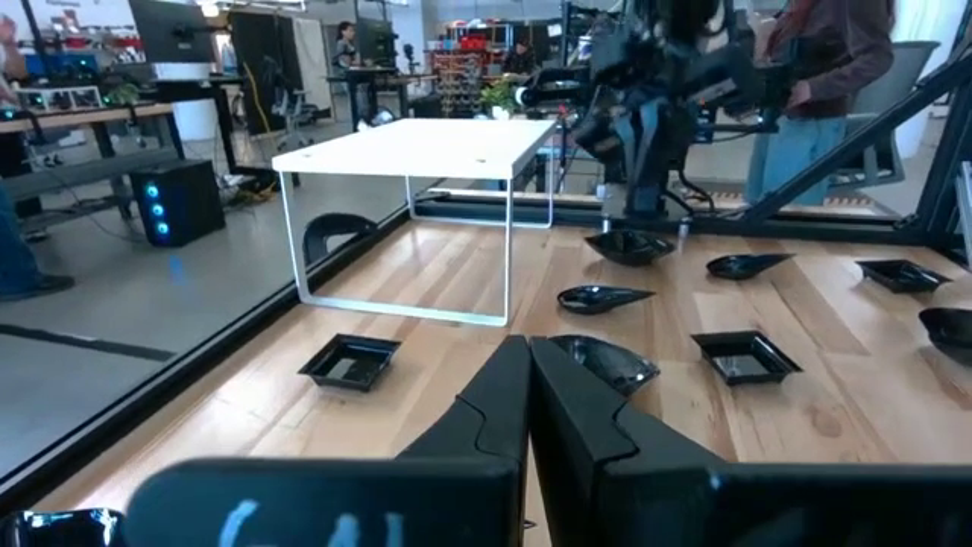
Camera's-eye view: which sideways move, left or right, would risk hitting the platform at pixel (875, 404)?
right
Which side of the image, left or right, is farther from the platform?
left
